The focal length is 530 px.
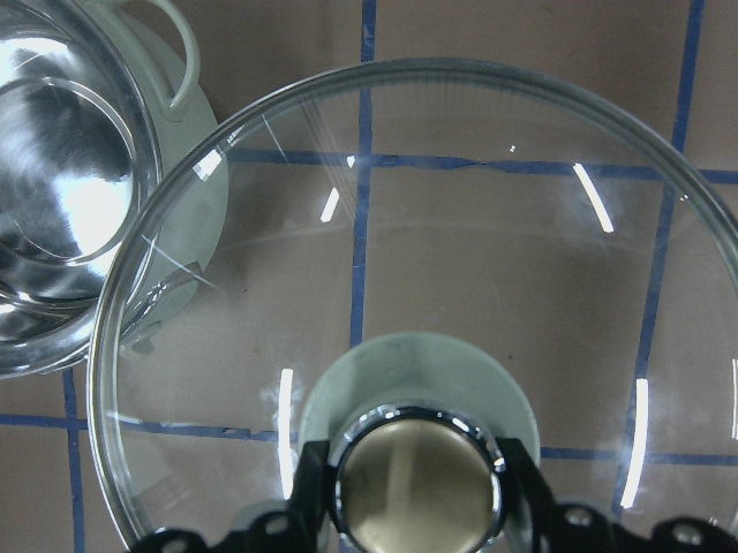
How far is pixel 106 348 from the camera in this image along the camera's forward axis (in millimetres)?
194

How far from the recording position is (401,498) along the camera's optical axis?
5.20 inches

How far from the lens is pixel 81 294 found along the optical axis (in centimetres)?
38.2

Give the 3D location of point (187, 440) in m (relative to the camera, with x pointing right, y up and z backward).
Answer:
(-0.140, -0.124, -0.395)

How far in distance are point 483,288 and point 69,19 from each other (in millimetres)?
323

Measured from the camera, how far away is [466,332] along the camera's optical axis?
433mm

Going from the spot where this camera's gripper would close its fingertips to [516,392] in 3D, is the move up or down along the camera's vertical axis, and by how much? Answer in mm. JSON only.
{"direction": "up", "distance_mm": 25}

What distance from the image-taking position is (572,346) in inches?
17.02

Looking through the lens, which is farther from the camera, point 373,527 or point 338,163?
point 338,163

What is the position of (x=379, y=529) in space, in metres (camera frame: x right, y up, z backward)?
(0.001, -0.063, -0.131)

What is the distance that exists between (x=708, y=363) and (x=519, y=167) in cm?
22.2

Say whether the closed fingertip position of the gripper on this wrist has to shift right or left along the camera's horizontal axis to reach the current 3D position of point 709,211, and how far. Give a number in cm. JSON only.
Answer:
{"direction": "right", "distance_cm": 10.2}

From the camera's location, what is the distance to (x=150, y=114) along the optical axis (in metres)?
0.29

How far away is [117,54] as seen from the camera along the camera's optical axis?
28.1cm

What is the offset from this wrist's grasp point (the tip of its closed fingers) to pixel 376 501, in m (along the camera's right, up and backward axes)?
(-0.011, 0.003, 0.027)

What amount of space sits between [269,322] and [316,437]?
0.912 feet

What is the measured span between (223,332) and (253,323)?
0.02 meters

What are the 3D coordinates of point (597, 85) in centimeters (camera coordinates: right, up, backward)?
(16.4, 13.9, -39.4)

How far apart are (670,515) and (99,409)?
1.492 feet

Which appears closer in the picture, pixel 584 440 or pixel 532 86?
pixel 532 86

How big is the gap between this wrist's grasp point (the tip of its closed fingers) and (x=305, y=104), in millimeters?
130

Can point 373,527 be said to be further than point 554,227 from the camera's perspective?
No

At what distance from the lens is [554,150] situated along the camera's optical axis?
395mm

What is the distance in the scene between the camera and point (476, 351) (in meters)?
0.16

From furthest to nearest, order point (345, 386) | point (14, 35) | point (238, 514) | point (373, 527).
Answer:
point (238, 514) > point (14, 35) > point (345, 386) > point (373, 527)

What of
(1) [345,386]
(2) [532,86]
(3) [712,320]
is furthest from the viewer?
(3) [712,320]

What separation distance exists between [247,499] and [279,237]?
195 millimetres
